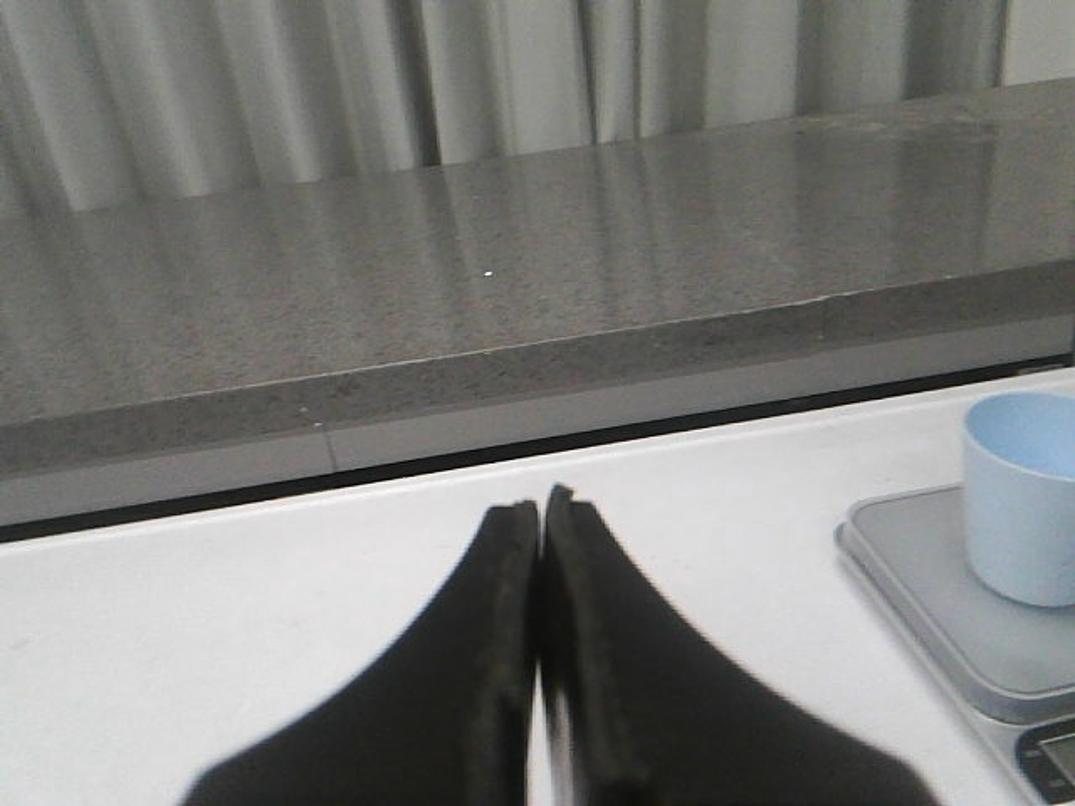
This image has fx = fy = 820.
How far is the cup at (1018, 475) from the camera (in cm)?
38.6
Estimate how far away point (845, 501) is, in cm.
54.0
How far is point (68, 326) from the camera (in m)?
0.715
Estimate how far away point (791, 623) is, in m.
0.452
